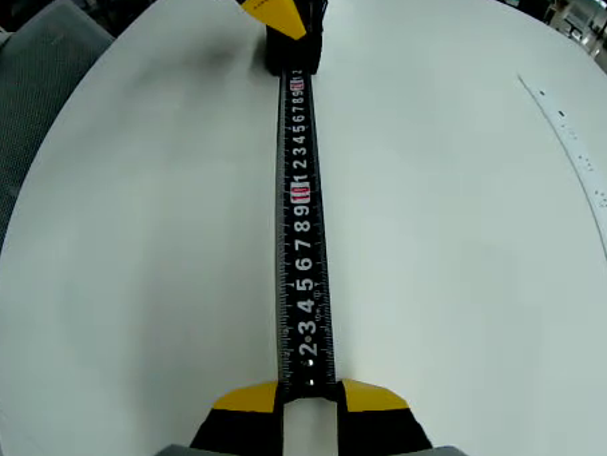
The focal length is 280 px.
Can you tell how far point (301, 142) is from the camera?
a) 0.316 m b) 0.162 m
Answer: b
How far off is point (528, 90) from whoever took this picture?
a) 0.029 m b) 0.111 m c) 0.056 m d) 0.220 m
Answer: d
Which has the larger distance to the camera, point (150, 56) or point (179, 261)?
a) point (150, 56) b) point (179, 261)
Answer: a
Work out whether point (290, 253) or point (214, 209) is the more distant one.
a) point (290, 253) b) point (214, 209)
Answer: b
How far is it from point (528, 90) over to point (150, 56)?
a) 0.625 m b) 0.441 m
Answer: b
